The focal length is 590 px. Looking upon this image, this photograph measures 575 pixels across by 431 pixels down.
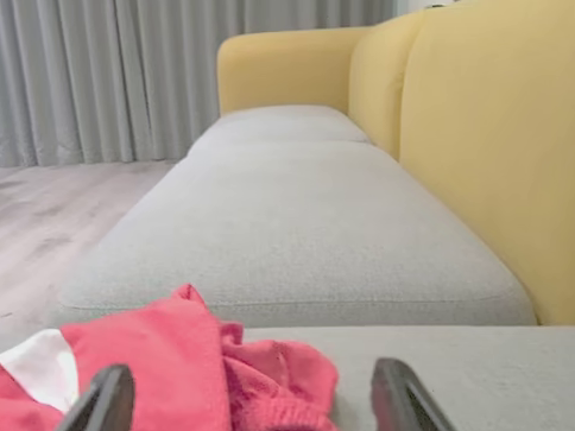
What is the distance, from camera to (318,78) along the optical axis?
2.83 m

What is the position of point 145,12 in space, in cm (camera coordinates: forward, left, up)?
(361.0, 82.5, 114.9)

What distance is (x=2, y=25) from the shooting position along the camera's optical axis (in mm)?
3595

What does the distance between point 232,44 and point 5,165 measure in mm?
1811

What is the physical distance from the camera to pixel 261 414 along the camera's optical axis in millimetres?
241

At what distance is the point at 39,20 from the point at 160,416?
12.597ft

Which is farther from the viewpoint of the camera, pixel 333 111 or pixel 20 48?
pixel 20 48

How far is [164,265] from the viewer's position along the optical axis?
27.00 inches

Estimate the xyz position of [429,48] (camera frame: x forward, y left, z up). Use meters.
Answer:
(1.379, -0.301, 0.350)

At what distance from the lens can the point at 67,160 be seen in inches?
148.29

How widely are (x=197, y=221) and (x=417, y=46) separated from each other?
2.983 ft

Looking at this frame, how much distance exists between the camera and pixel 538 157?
729 mm

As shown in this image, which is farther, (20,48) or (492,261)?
(20,48)

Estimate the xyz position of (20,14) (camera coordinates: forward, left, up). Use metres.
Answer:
(3.588, 1.560, 1.159)

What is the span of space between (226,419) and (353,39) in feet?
8.99

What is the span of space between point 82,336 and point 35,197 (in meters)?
2.80

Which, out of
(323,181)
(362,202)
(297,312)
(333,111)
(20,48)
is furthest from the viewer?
(20,48)

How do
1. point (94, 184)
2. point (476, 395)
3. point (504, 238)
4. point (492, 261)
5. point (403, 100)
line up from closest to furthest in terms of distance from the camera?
1. point (476, 395)
2. point (492, 261)
3. point (504, 238)
4. point (403, 100)
5. point (94, 184)

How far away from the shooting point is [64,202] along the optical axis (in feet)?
8.88

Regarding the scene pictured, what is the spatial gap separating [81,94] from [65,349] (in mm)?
3687

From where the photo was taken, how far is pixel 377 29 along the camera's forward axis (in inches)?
94.23

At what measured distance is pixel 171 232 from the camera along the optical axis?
78.8 cm

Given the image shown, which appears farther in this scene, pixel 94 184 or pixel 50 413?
pixel 94 184
